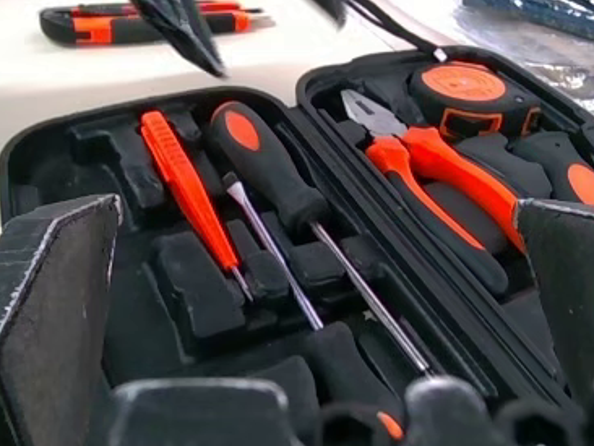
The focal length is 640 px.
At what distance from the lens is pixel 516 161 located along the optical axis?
12.21 inches

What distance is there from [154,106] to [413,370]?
0.181 m

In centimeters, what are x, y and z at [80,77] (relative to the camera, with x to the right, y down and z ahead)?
(-13.3, -9.0, 38.6)

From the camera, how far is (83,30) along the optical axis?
0.403 meters

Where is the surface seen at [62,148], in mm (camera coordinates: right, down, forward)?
(-112, -36, 302)

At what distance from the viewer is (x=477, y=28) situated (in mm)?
451

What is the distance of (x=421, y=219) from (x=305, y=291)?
0.199 ft

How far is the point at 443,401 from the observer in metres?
0.051

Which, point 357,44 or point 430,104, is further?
point 357,44

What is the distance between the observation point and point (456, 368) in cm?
23.0

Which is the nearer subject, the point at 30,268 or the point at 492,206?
the point at 30,268

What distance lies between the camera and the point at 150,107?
0.319 meters

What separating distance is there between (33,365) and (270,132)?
0.833ft

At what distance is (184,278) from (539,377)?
132 millimetres

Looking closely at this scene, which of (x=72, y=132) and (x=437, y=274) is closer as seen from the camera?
(x=437, y=274)

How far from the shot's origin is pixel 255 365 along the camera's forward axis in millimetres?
231

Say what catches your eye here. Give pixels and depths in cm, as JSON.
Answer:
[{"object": "utility knife", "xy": [99, 26], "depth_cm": 40.6}]

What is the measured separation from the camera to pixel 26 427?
63 millimetres
